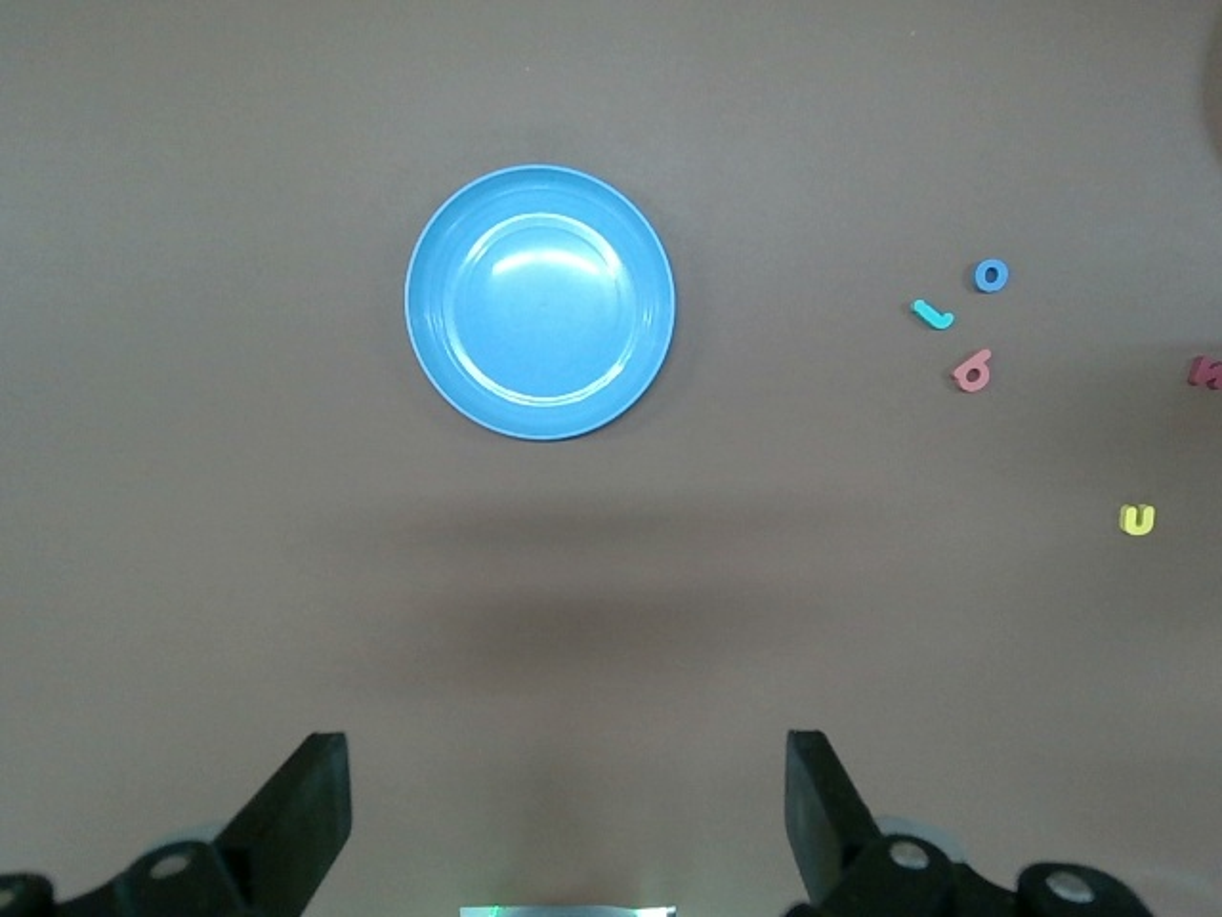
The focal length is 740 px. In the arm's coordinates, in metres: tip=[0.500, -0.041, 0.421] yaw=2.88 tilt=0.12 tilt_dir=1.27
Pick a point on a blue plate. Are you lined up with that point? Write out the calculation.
Blue plate: at (541, 285)
Going straight down, the gripper lands at: (606, 431)
Offset right in the image ≈ -0.046 m
Offset up in the image ≈ 0.113 m
Image right, in the arm's axes = (cos(yaw), sin(yaw)) = (cos(2.88), sin(2.88)) = (-0.966, 0.259)
Image up, in the arm's axes = (-sin(yaw), cos(yaw)) = (-0.259, -0.966)
Move = offset right * image right + offset up * image up = -0.046 * (-0.966, 0.259) + 0.113 * (-0.259, -0.966) = (0.015, -0.121) m
New position = tip + move = (0.500, -0.041) + (0.015, -0.121) = (0.515, -0.162) m
Length of the move = sqrt(0.015^2 + (-0.121)^2) = 0.122 m
Lined up (within 0.02 m)? 0.122 >= 0.02, so no
